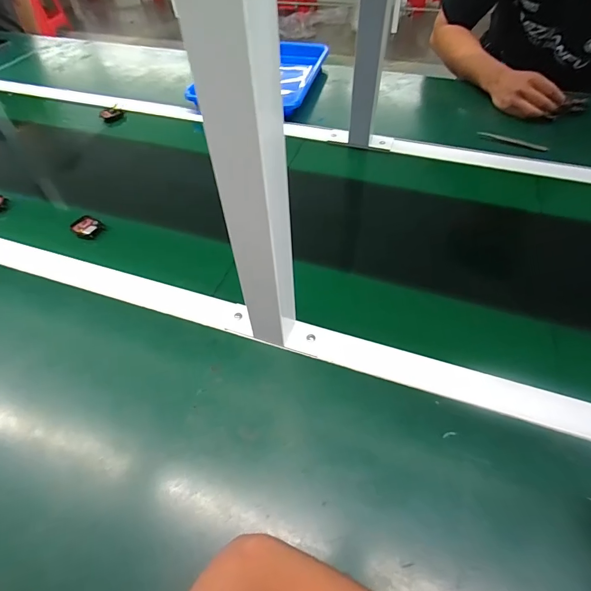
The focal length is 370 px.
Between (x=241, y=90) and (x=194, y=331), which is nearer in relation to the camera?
(x=241, y=90)

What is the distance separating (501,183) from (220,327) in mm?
585

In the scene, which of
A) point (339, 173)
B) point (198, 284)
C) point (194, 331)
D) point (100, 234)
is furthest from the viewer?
point (339, 173)

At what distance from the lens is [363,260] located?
2.890 feet

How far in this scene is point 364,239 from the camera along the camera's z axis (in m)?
0.849

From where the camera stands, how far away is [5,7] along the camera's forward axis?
4.077 ft

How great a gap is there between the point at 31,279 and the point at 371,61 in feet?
1.933

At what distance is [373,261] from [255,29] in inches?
28.01

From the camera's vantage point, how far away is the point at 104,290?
1.612 feet

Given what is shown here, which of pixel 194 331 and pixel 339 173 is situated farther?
pixel 339 173

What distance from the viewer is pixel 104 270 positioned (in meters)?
0.520

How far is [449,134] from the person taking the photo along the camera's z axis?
2.714 feet

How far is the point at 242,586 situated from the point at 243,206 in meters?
0.256

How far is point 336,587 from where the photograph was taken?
0.258 metres

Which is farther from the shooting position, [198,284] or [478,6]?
[478,6]

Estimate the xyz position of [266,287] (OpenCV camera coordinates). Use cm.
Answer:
(-2.7, -0.7, 34.9)

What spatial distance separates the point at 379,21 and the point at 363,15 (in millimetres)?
24

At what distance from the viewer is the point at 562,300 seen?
2.791ft

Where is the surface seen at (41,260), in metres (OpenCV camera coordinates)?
(-0.363, -0.051, 0.531)

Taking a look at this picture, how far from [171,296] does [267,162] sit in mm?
285

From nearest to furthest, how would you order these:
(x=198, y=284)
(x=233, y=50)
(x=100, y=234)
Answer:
(x=233, y=50), (x=198, y=284), (x=100, y=234)

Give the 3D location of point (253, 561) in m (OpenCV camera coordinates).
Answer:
(-0.029, 0.183, 0.255)

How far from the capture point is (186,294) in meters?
0.486
